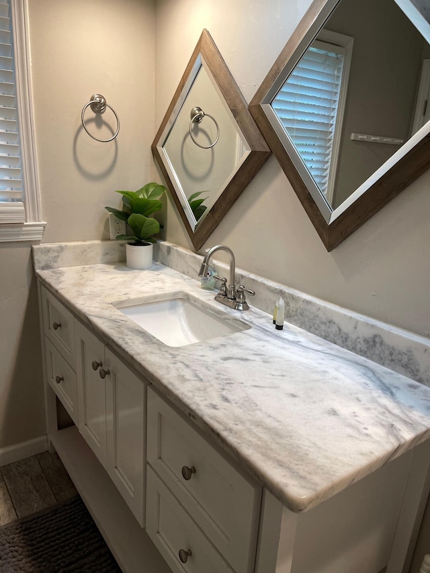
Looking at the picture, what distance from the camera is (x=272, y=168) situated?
1.41 m

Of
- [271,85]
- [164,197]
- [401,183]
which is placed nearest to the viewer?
[401,183]

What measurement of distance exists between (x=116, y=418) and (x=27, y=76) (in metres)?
1.33

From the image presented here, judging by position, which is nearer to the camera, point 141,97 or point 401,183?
point 401,183

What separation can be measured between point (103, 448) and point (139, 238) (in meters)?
0.91

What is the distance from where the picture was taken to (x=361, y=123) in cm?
112

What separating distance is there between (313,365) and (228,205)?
0.76 m

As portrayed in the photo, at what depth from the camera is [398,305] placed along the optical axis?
3.58ft

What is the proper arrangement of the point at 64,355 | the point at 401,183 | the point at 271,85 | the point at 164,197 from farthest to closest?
the point at 164,197 → the point at 64,355 → the point at 271,85 → the point at 401,183

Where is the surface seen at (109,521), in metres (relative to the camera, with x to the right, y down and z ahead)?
(-0.38, 0.85, 1.54)

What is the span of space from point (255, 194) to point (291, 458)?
98cm

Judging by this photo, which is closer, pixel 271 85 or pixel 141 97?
pixel 271 85

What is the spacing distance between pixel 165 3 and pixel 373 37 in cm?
113

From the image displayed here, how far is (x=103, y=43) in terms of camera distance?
179 cm

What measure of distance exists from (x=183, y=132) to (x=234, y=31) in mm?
449

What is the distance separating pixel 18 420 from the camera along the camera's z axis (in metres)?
1.97

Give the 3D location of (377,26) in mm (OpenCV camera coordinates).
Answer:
(401, -642, 1059)

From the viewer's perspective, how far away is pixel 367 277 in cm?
116

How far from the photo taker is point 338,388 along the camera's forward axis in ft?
3.25

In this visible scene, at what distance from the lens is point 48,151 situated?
1.77 meters

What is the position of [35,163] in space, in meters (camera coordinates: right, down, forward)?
(-0.73, -0.50, 1.74)

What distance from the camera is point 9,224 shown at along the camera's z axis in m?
1.73

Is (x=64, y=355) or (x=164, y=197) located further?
(x=164, y=197)
